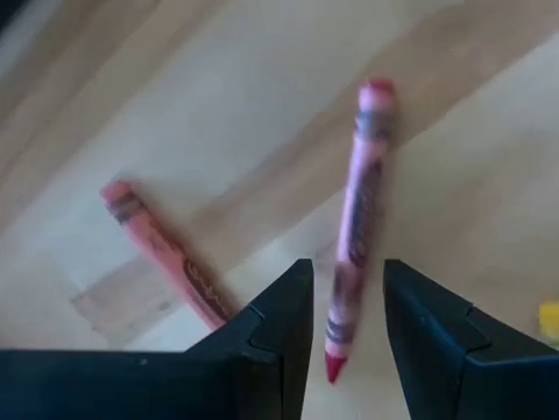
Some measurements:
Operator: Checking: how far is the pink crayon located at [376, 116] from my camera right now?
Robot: about 9.8 cm
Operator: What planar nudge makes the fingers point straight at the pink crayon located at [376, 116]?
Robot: right: 0.5 cm, up: 4.6 cm
